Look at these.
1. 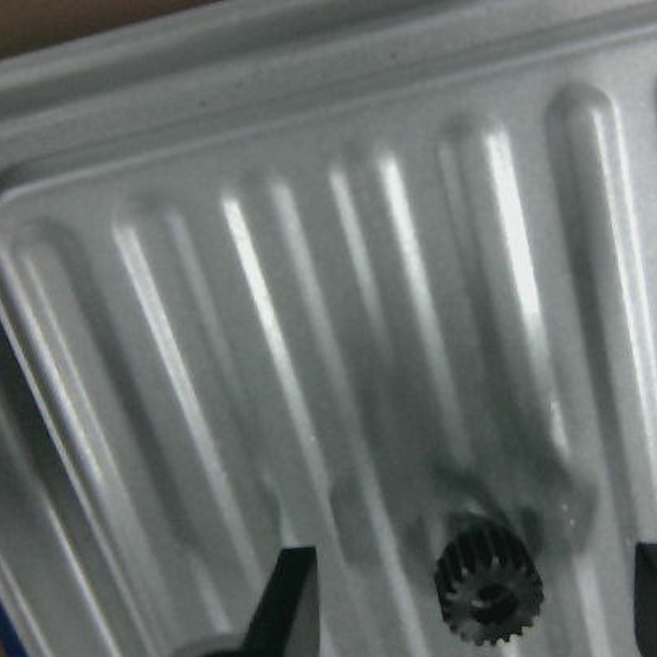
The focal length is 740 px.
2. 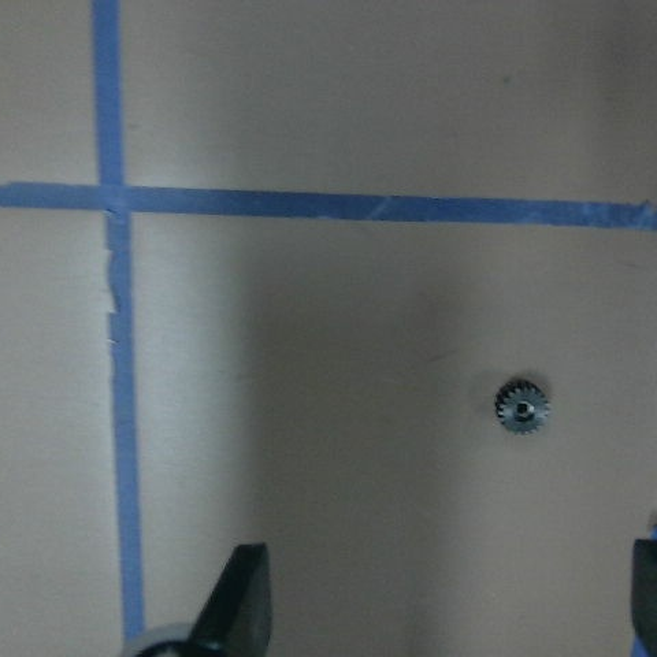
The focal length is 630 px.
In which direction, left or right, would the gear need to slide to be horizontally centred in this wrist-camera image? Left
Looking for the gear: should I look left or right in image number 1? Right
